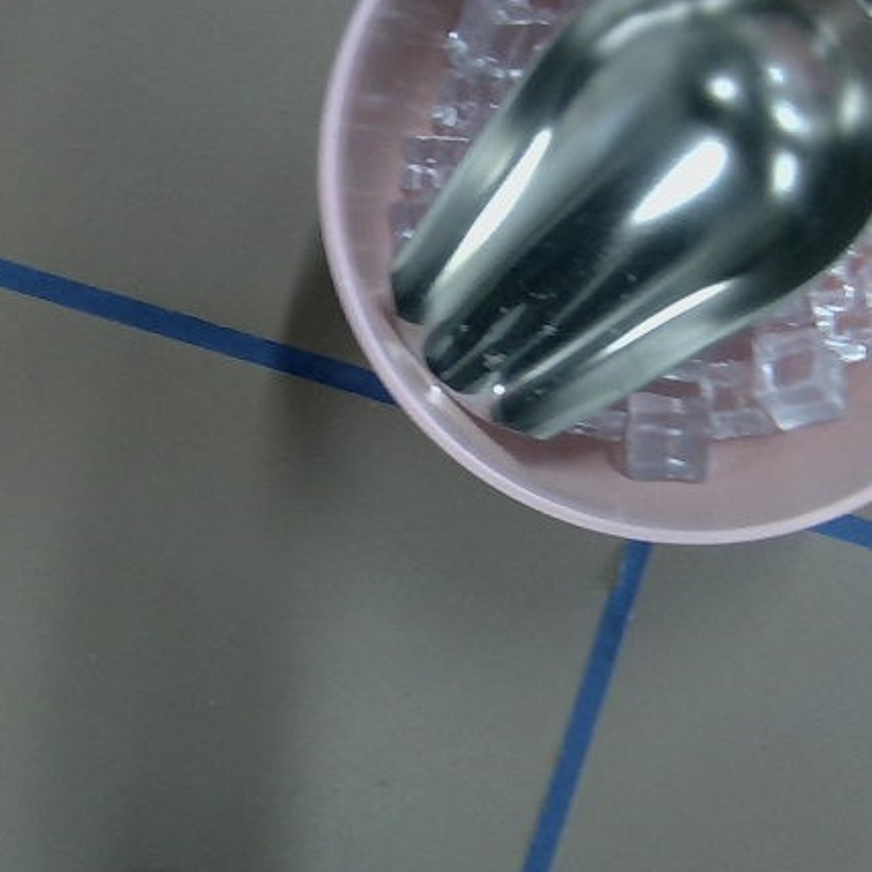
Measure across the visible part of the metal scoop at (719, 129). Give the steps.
Actual size ≈ 9.6 cm
Edge pixels: (580, 13), (850, 238)
Apparent size = √((850 - 580)² + (238 - 13)²) = 351 px
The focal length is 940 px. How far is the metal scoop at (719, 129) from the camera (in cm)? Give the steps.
Distance = focal length × actual size / apparent size = 940 × 9.6 / 351 = 25.7 cm
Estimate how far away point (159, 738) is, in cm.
34.6
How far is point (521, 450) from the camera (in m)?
0.293
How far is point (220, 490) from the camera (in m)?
0.346
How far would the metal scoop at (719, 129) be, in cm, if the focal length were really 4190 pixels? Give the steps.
Distance = focal length × actual size / apparent size = 4190 × 9.6 / 351 = 114.6 cm
